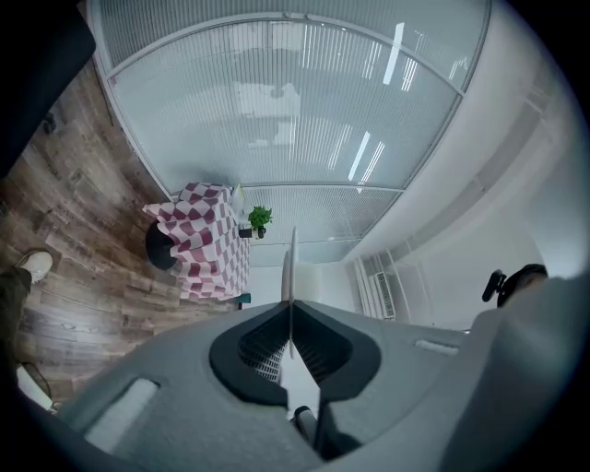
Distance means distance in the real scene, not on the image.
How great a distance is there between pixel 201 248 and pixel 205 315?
149.2 centimetres

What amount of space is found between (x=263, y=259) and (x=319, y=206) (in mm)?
1633

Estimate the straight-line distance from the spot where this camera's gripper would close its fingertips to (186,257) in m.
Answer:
0.743

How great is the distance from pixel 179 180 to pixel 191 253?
789mm

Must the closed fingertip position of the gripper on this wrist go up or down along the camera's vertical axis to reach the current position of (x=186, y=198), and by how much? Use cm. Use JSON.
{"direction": "up", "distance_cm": 27.8}

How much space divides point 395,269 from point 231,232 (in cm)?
274.0

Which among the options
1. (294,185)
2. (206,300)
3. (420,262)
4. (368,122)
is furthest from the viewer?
(420,262)

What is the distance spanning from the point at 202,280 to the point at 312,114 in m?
1.131

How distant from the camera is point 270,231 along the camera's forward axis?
1.752 m

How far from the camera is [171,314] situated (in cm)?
92.9

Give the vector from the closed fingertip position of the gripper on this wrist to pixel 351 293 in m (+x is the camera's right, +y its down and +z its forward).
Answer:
(1.399, 1.353, 2.889)

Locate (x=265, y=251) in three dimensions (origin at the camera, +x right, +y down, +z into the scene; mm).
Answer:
(-448, 277, 2246)

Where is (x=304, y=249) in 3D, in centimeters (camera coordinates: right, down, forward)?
(21.0, 25.5, 234.1)

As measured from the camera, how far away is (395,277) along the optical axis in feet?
8.159

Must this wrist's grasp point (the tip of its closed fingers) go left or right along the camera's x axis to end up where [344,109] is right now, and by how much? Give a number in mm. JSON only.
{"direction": "right", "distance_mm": 306}

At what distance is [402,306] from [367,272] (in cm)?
106.6

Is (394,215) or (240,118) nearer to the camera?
(240,118)

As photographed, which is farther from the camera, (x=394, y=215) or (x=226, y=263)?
(x=394, y=215)

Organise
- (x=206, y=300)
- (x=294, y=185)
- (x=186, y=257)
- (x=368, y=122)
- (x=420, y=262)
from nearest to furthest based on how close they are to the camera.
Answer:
(x=186, y=257), (x=368, y=122), (x=294, y=185), (x=206, y=300), (x=420, y=262)

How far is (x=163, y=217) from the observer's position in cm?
64.0

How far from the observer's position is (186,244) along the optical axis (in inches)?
24.23

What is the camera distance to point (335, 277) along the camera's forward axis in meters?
3.146

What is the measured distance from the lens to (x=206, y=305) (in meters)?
1.552

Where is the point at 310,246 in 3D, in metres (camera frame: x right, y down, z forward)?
(0.294, 0.200, 2.258)

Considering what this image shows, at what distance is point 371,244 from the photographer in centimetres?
241.0

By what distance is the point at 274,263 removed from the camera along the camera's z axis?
281.4 centimetres

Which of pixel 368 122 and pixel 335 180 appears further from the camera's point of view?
pixel 335 180
